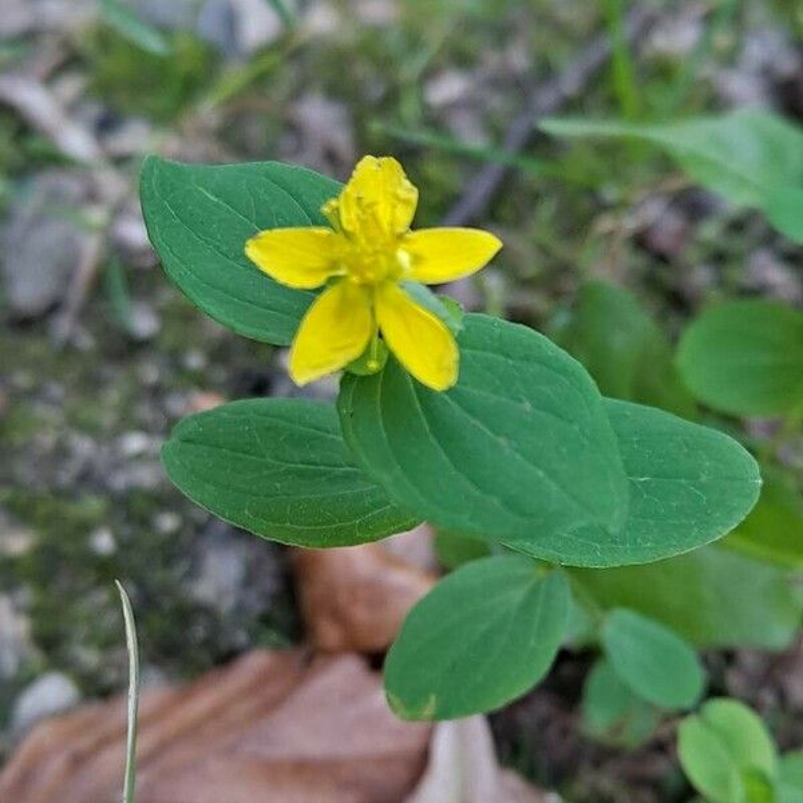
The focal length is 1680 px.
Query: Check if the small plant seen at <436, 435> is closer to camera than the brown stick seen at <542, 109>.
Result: Yes.
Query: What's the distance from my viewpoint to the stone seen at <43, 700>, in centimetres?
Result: The camera is separated from the stone seen at <43, 700> by 16.8 centimetres.
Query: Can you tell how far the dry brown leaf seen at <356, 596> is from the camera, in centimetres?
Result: The dry brown leaf seen at <356, 596> is at a depth of 17.2 centimetres.
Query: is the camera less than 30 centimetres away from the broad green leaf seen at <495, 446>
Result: Yes.
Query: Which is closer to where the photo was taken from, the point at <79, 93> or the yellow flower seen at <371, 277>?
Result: In this photo, of the point at <79, 93> and the yellow flower seen at <371, 277>, the one closer to the camera is the yellow flower seen at <371, 277>.
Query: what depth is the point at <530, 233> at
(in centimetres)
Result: From the viewpoint of this photo, the point at <530, 233> is 20.4 centimetres away.
